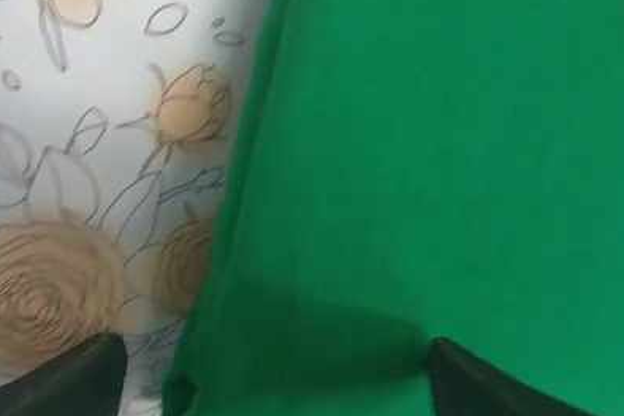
- How much reach is still needed along the approach axis to get level with the green cloth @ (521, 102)? Use a full sentence.
- The forward offset of the green cloth from the gripper's fingertips along the tool axis is 5.3 centimeters.
- need to line the fingers up with the green cloth, which way, left or right? Use a full sentence.
- The lateral correction needed for the green cloth is to the right.
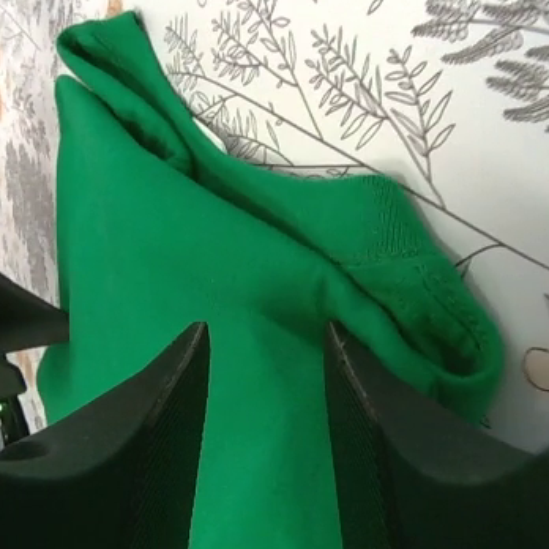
- How much reach is still needed along the approach axis to get level with the green cloth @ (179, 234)? Use a full sentence.
- The forward offset of the green cloth from the gripper's fingertips along the tool axis is 5.0 centimeters.
- need to line the fingers up with the green cloth, which way, left or right? Use a full sentence.
- The lateral correction needed for the green cloth is to the left.
